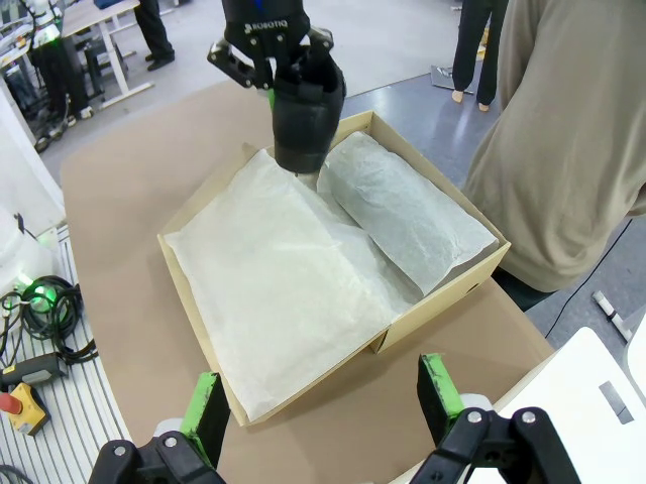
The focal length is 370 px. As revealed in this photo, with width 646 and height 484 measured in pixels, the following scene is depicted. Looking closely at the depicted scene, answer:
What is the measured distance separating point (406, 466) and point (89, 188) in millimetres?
865

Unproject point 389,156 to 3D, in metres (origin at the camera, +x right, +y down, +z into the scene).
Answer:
(0.102, -0.138, 0.506)

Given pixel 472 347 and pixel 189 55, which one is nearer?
pixel 472 347

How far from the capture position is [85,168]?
0.810 metres

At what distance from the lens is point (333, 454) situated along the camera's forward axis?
0.414 metres

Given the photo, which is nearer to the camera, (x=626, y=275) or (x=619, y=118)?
(x=619, y=118)

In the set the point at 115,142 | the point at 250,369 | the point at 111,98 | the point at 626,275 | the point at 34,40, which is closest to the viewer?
the point at 250,369

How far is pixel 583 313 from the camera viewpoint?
3.647ft

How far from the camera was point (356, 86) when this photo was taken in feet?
7.002

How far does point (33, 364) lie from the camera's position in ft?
1.976

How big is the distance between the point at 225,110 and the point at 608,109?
77.6cm

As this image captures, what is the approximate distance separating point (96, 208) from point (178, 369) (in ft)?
1.486

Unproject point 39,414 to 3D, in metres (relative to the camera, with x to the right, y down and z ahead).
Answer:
(-0.565, 0.329, 0.543)

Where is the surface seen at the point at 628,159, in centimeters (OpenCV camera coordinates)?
(37.7, -11.4, 32.1)

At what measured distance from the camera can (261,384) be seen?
0.473 meters

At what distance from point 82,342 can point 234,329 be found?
0.425 meters

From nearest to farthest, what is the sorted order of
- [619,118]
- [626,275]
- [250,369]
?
[619,118] < [250,369] < [626,275]

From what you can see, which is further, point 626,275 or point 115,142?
point 626,275

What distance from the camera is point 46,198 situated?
4.794ft

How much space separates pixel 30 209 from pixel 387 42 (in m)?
2.567

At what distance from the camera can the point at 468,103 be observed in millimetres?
2008

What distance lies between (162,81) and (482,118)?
2.196 metres

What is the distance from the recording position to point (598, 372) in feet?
1.078
